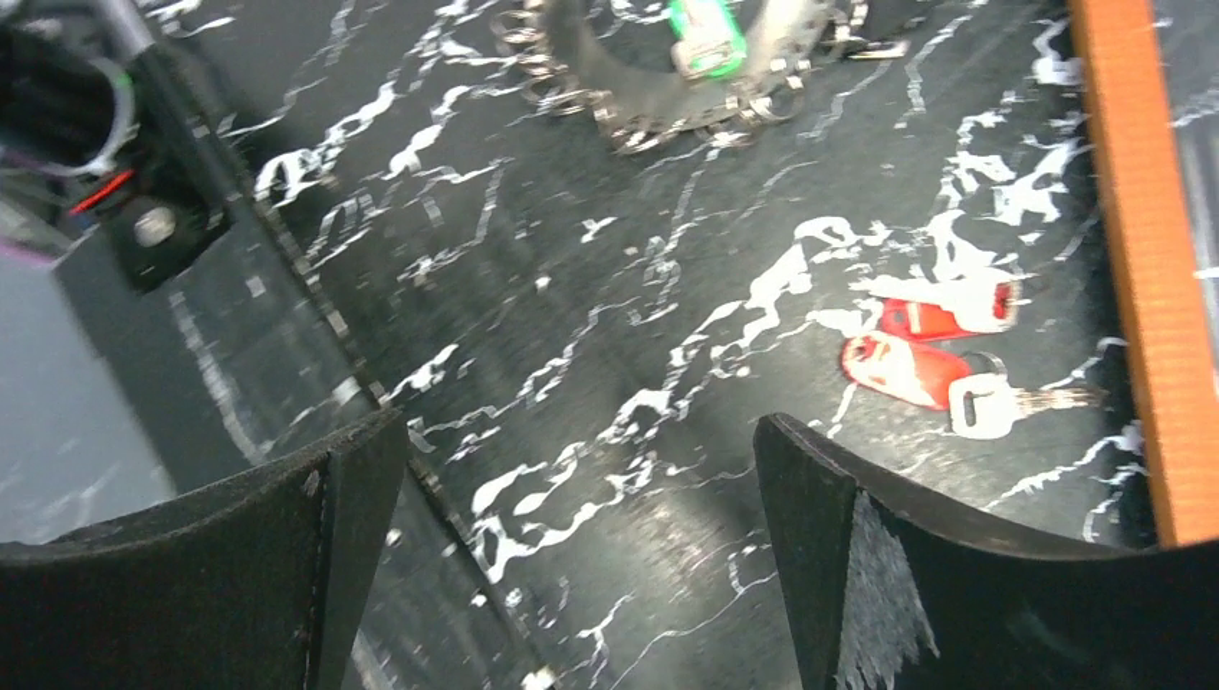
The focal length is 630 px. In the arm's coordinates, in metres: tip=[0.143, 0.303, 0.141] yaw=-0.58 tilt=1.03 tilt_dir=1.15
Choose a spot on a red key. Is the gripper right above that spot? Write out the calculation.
Red key: pixel (907, 370)
Going straight down, the gripper lands at: (663, 430)
Offset right in the picture ≈ 0.099 m
Offset up in the picture ≈ 0.023 m
Picture right, in the arm's axes = (cos(yaw), sin(yaw)) = (cos(-0.58), sin(-0.58)) = (0.836, -0.548)
Picture up, in the arm's axes = (-sin(yaw), cos(yaw)) = (0.548, 0.836)
Move = offset right * picture right + offset up * picture up = 0.099 * (0.836, -0.548) + 0.023 * (0.548, 0.836) = (0.095, -0.035) m
Target = tip + move = (0.143, 0.303) + (0.095, -0.035) = (0.238, 0.268) m
Distance to move = sqrt(0.095^2 + (-0.035)^2) = 0.101 m
Lined up (within 0.02 m)? 0.101 >= 0.02, so no
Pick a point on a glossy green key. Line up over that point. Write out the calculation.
Glossy green key: pixel (709, 49)
Going straight down, the gripper lands at: (663, 430)
Offset right in the picture ≈ 0.025 m
Offset up in the picture ≈ 0.166 m
Picture right, in the arm's axes = (cos(yaw), sin(yaw)) = (cos(-0.58), sin(-0.58)) = (0.836, -0.548)
Picture up, in the arm's axes = (-sin(yaw), cos(yaw)) = (0.548, 0.836)
Move = offset right * picture right + offset up * picture up = 0.025 * (0.836, -0.548) + 0.166 * (0.548, 0.836) = (0.112, 0.125) m
Target = tip + move = (0.143, 0.303) + (0.112, 0.125) = (0.255, 0.428) m
Distance to move = sqrt(0.112^2 + 0.125^2) = 0.168 m
Lined up to begin with (within 0.02 m)? 0.168 >= 0.02, so no
